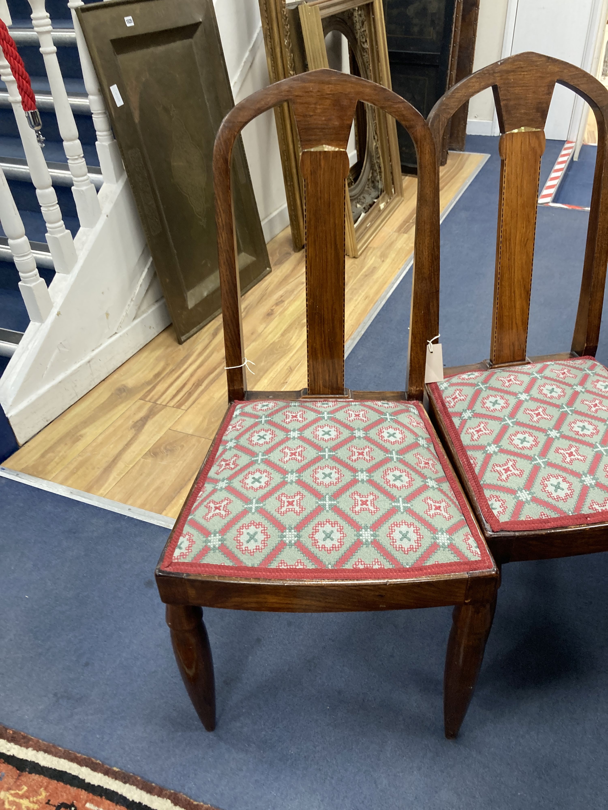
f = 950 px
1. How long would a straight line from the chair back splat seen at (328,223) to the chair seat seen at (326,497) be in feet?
around 1.5ft
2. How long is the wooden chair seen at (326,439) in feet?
around 3.3ft
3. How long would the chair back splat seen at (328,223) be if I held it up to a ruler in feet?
around 1.7ft
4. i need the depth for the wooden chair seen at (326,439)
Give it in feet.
around 4.8ft
